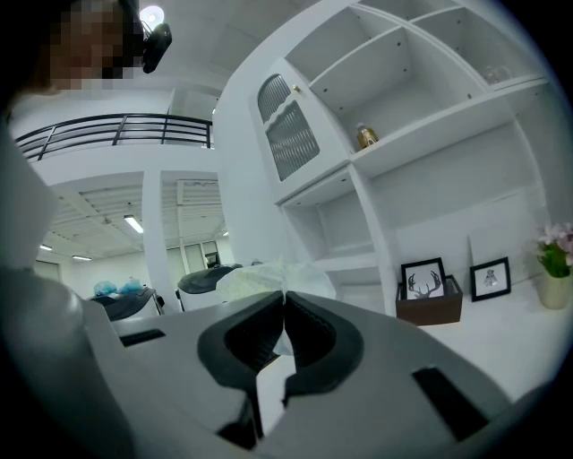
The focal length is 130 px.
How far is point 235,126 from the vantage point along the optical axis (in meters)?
1.27

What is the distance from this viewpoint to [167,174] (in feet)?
4.60

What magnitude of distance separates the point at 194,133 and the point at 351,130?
2687mm

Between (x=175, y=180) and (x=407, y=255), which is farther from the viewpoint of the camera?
(x=175, y=180)

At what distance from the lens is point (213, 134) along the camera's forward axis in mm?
1969

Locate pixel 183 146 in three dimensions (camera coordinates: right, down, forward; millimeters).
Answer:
(-1509, -1168, 1493)

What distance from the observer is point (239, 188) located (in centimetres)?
128.5

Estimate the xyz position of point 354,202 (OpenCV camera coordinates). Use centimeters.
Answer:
(27.3, -10.4, 51.8)

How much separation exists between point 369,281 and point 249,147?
1.32 m

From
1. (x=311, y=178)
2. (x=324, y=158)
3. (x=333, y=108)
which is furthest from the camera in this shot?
(x=333, y=108)

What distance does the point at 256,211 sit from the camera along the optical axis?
109.5 centimetres

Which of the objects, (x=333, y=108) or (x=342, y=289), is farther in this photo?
(x=342, y=289)

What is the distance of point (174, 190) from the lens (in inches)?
74.31

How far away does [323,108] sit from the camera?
0.33m

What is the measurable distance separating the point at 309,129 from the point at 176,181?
2253 mm

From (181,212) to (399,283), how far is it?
12.288 ft

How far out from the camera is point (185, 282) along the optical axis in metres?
0.74

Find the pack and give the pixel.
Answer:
(268,278)
